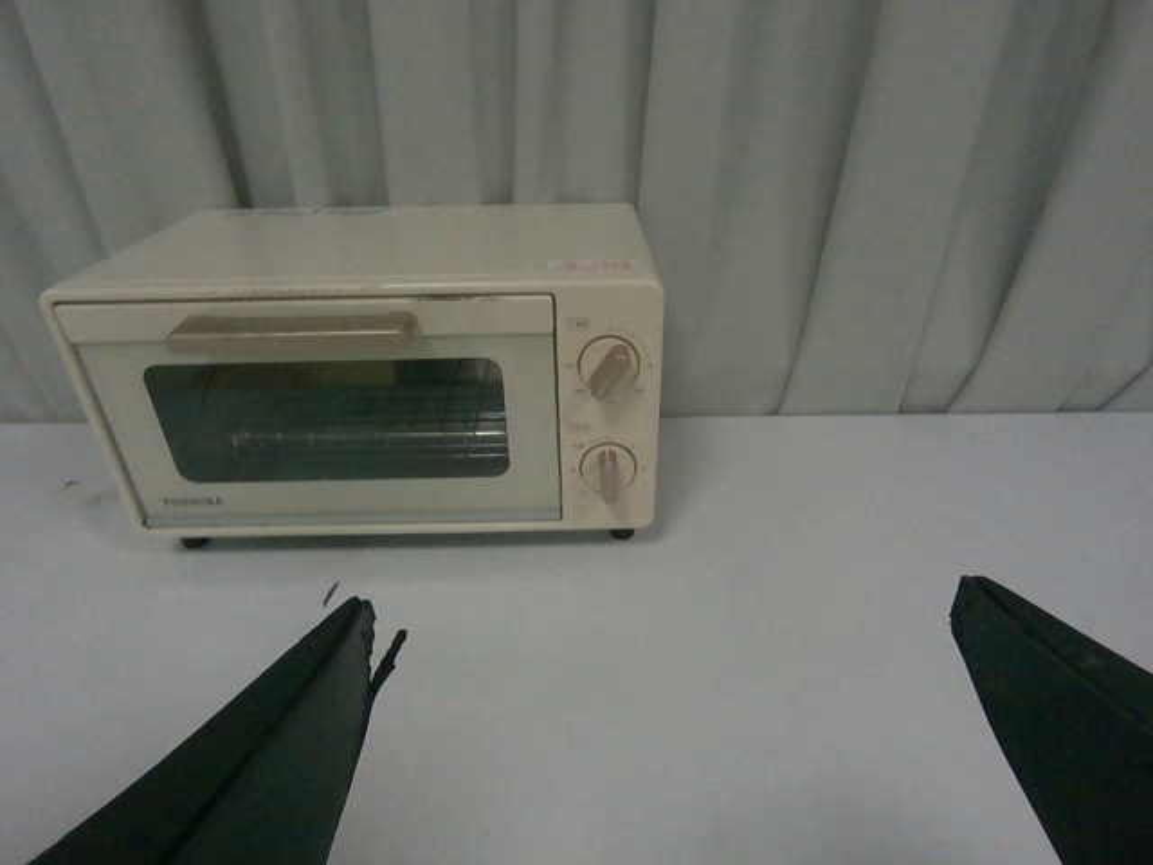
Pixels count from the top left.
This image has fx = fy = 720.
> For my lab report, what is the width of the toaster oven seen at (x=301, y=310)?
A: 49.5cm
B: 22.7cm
B
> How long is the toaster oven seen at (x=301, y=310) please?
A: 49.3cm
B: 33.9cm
B
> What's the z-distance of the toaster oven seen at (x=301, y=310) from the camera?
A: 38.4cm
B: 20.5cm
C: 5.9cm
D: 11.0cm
A
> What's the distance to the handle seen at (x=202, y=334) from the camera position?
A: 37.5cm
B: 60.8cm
A
